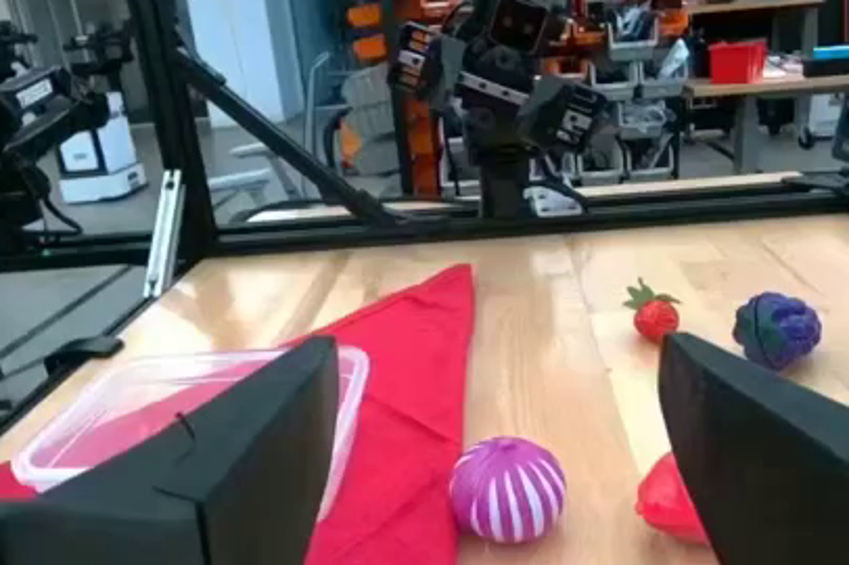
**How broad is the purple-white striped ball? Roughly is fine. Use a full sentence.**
The purple-white striped ball is roughly 0.05m across.

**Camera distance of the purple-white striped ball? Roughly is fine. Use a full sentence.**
Along the camera's viewing axis, the purple-white striped ball is 0.31m out.

